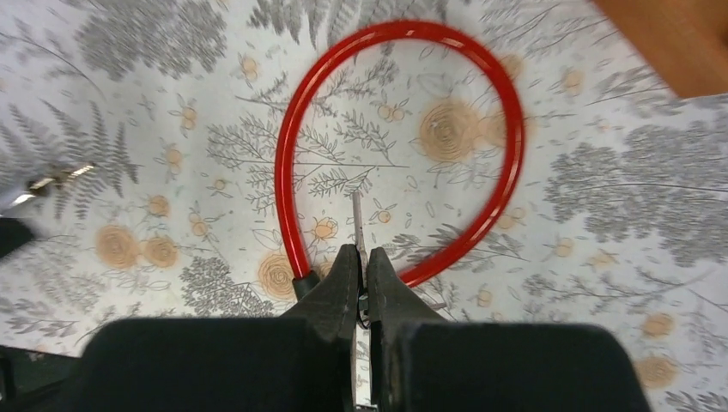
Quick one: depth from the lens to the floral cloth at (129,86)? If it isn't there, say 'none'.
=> 285 mm
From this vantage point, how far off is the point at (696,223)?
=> 258 mm
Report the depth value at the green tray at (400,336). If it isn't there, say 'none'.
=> none
